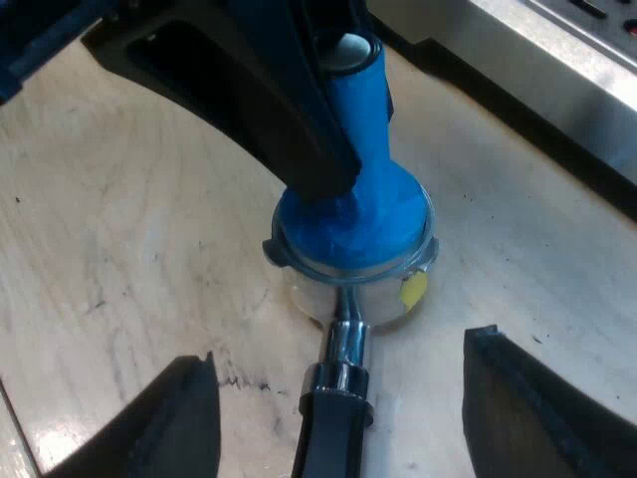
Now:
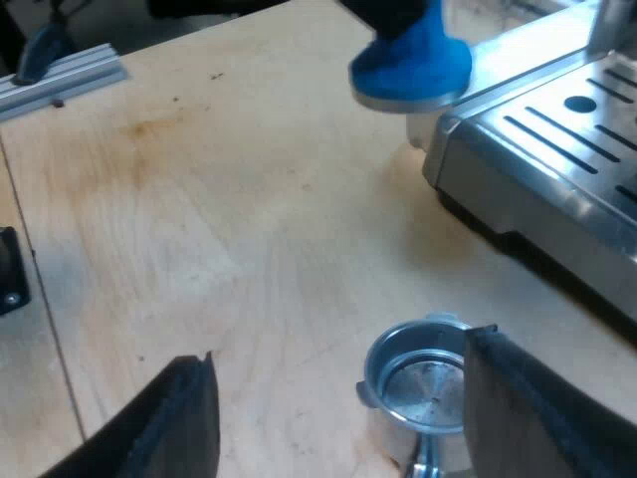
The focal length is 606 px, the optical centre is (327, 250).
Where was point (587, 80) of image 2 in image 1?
out of view
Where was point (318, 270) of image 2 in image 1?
hidden
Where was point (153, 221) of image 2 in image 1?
hidden
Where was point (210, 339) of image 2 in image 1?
[94, 175]
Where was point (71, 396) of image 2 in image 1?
out of view
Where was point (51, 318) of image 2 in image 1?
out of view
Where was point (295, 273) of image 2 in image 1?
hidden
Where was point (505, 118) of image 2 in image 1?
out of view
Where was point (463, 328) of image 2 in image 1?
hidden
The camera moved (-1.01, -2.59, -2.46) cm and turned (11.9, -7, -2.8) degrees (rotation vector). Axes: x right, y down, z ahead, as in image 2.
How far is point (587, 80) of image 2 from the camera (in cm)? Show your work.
Match in image 1: out of view, so can't triangulate
Estimated depth ≈ 36.7 cm
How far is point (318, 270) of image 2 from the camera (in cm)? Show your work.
Match in image 1: hidden, so can't triangulate
Estimated depth ≈ 35.6 cm
